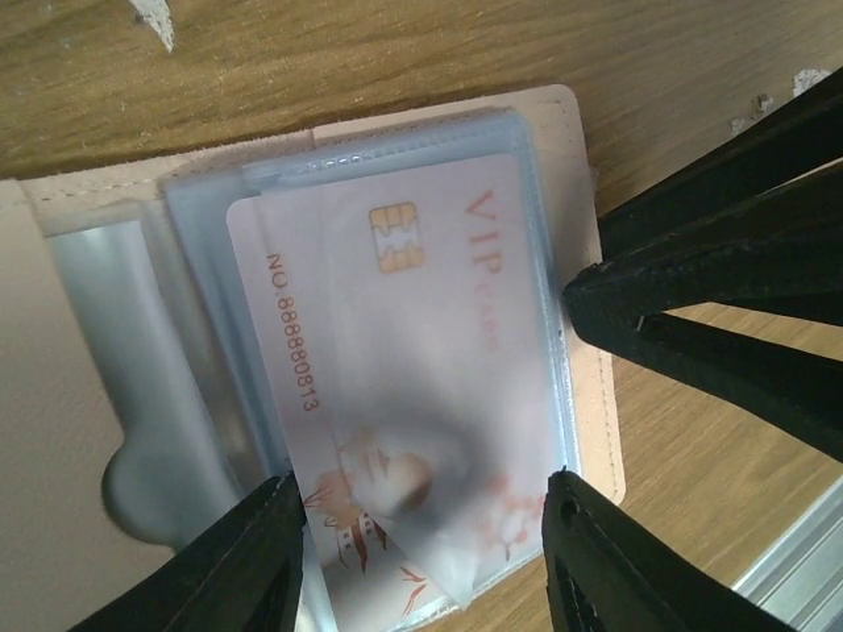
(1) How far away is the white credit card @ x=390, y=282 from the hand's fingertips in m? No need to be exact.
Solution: 0.04 m
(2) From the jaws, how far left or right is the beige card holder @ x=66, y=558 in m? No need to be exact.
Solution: Left 0.06 m
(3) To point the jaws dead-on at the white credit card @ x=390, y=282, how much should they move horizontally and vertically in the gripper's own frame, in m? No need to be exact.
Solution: Left 0.01 m, up 0.04 m
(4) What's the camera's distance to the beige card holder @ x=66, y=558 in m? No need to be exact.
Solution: 0.09 m
